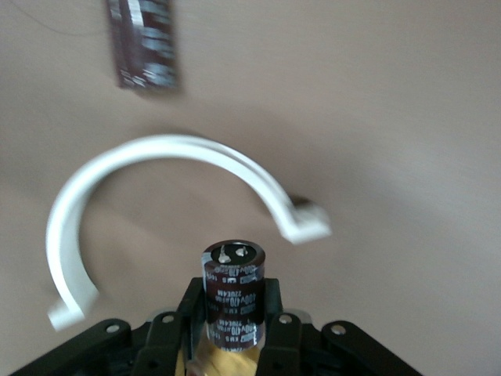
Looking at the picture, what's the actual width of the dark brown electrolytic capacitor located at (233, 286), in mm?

~27 mm

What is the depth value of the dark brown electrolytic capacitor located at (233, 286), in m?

~0.130 m

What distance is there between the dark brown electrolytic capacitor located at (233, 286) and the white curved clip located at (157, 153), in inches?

~3.6 in

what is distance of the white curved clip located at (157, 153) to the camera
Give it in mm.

~176 mm

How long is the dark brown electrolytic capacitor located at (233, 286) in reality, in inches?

~2.0 in

